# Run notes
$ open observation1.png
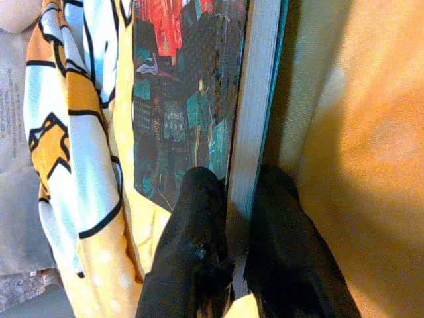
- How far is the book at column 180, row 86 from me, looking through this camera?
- about 13.9 cm
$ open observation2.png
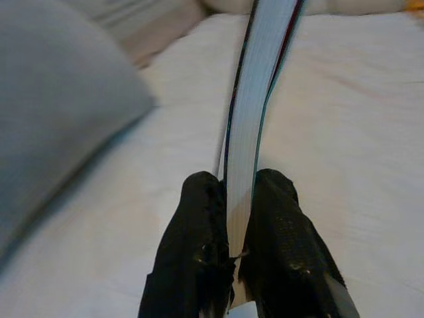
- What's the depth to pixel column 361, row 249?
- about 26.0 cm
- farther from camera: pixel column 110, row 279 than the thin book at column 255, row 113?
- yes
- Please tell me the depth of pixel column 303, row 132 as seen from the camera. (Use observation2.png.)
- about 40.8 cm
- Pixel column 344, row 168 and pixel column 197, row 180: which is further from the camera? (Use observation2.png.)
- pixel column 344, row 168
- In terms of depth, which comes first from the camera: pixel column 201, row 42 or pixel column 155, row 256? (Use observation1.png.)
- pixel column 155, row 256
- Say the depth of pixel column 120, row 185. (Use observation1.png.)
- about 25.4 cm
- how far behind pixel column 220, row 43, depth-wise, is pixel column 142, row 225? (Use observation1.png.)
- about 12.9 cm
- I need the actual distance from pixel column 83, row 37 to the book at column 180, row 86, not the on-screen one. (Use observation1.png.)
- about 22.3 cm
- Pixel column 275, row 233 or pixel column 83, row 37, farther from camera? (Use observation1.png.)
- pixel column 83, row 37
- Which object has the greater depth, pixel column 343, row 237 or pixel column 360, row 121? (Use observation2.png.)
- pixel column 360, row 121
